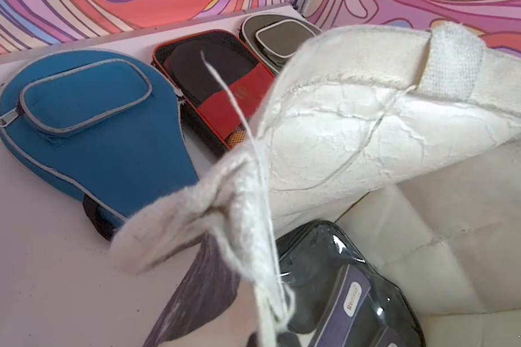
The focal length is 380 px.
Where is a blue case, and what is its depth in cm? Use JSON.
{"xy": [86, 110], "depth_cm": 45.0}
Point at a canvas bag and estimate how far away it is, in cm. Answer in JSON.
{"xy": [458, 145], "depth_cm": 23.2}
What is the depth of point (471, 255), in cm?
32.1
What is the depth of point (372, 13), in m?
0.837
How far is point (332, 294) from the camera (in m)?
0.334
